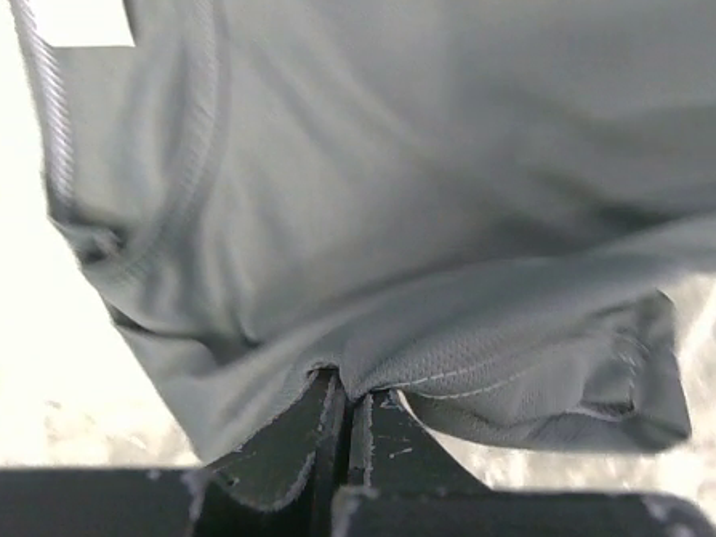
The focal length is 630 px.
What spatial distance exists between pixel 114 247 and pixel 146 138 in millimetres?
44

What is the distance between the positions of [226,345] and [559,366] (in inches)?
5.33

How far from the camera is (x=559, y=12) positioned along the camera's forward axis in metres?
0.22

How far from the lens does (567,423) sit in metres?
0.26

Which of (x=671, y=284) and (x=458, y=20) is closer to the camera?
(x=458, y=20)

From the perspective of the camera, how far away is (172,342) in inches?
10.04

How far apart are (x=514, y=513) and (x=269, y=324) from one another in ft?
0.76

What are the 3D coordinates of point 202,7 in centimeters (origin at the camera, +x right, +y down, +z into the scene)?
(-5.3, -8.9, 21.9)

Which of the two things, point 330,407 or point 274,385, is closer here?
point 330,407

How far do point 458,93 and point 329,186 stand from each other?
0.196 feet

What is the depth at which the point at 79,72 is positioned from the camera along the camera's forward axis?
0.737 feet

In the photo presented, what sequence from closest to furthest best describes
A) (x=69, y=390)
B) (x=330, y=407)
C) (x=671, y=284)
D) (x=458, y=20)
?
(x=330, y=407), (x=458, y=20), (x=671, y=284), (x=69, y=390)

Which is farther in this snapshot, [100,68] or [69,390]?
[69,390]

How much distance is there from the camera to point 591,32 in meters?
0.23

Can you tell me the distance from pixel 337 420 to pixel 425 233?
159mm

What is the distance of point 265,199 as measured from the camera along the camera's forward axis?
0.799 ft

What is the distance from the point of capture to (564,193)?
0.24m

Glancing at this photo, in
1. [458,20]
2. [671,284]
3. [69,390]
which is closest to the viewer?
[458,20]

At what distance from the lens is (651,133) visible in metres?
0.24

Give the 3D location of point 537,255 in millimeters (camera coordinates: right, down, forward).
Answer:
(73, -5, 252)

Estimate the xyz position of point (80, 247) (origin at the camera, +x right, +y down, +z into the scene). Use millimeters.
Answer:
(-106, -8, 244)

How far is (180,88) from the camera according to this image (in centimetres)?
22.7

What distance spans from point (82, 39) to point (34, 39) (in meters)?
0.02
